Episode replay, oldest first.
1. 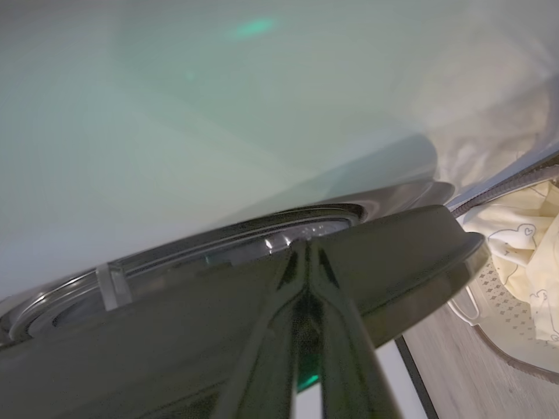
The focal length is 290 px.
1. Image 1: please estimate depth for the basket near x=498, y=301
Roughly 38.3 cm from the viewpoint.
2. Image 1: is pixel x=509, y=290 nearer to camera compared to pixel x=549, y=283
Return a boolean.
false
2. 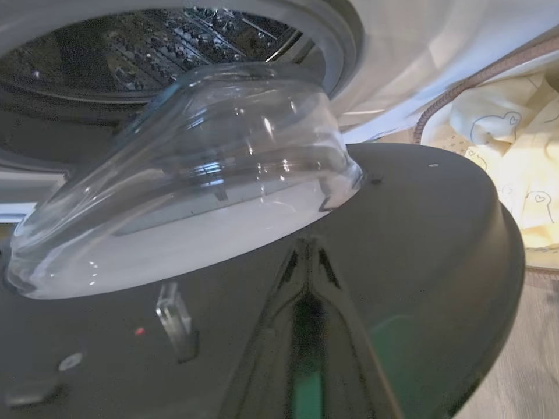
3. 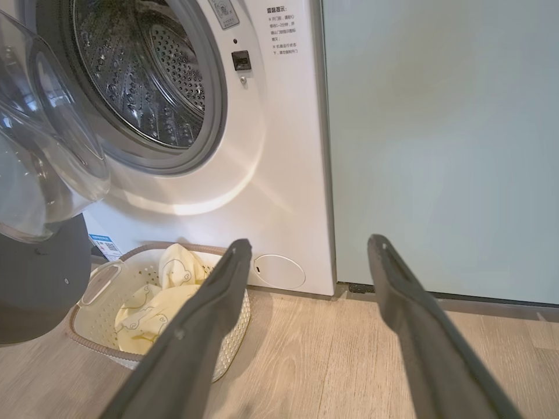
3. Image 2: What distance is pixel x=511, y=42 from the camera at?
Depth: 21.6 cm.
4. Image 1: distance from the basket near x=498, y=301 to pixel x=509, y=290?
Around 7.4 cm.
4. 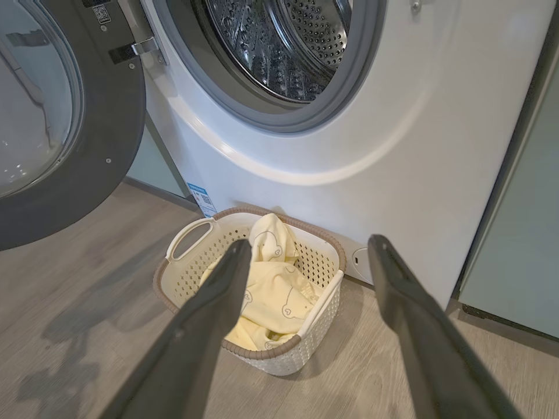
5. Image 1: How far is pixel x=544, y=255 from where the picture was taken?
27.3 cm, roughly.
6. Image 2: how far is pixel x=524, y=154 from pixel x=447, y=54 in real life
About 14.6 cm apart.
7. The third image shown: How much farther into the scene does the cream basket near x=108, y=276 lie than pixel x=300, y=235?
The cream basket near x=108, y=276 is farther by 9.0 cm.
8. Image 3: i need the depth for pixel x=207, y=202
It's about 52.8 cm away.
